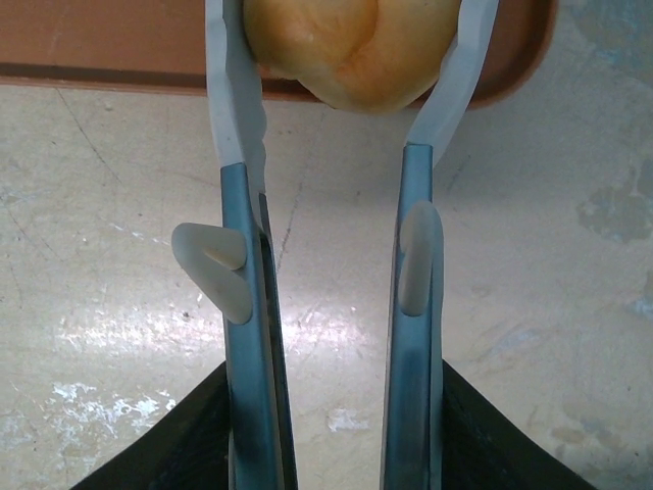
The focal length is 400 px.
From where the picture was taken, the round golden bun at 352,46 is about 11 cm away.
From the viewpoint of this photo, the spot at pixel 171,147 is 17 cm away.
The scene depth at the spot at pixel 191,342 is 19 cm.
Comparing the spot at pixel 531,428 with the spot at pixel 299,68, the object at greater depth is the spot at pixel 531,428.
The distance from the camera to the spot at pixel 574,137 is 18 cm.
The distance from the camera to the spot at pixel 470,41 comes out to 10 cm.
